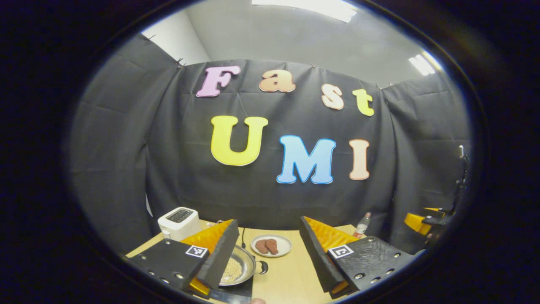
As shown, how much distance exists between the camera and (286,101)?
28.17 inches

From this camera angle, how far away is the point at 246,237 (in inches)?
24.90

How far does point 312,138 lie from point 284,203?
0.46 m

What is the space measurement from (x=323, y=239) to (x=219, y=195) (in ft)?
2.48

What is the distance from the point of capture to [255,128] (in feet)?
2.38

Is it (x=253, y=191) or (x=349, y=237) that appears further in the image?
(x=253, y=191)

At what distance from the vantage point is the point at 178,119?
71.1 cm

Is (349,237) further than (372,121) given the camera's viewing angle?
No

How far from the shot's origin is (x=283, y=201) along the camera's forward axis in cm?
75.1

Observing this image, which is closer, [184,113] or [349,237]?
[349,237]

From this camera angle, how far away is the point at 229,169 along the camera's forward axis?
73.2cm

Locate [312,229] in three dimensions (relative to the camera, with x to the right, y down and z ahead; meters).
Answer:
(0.044, 0.084, 0.111)

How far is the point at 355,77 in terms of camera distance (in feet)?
2.50

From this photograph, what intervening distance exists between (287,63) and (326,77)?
0.949 ft

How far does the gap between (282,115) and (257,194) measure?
0.53 m

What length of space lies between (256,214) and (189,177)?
492mm

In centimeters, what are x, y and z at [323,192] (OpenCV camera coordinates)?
(33.3, 26.3, 74.7)

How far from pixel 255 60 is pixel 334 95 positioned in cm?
59.0

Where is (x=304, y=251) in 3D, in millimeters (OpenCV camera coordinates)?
(182, 571, 508)

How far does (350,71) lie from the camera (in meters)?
0.76

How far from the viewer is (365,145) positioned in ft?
2.42
